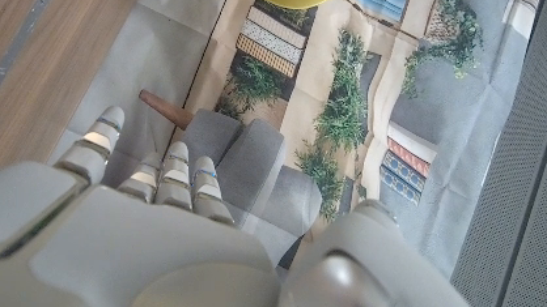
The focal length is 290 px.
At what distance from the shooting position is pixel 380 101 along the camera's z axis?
71.9 centimetres

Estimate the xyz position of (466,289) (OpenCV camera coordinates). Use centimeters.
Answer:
(73.6, 48.7, 130.0)

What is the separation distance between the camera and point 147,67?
0.50 m

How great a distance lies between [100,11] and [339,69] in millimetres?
470

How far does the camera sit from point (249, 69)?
1.806ft

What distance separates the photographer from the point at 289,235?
1.917ft

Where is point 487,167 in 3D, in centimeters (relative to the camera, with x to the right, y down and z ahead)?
(51.7, 2.9, 81.6)

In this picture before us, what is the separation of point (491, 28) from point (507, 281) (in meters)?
0.91

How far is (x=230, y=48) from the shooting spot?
21.09 inches

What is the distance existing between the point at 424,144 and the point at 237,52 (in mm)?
512

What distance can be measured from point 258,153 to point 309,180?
11.6 cm

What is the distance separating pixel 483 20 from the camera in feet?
2.61

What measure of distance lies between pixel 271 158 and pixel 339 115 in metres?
0.18

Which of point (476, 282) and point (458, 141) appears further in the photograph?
point (476, 282)

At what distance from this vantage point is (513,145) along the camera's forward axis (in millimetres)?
1435

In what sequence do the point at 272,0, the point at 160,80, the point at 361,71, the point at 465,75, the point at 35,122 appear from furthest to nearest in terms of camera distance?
the point at 465,75 → the point at 361,71 → the point at 160,80 → the point at 272,0 → the point at 35,122

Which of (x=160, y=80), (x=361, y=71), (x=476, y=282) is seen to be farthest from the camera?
(x=476, y=282)

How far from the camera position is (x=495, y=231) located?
1.34 metres

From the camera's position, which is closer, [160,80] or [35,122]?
[35,122]

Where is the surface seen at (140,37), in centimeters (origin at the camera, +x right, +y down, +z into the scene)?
(-24.1, -19.6, 48.8)

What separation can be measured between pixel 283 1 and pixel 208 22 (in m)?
0.17

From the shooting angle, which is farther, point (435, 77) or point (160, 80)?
point (435, 77)

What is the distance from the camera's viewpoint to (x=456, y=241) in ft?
2.68
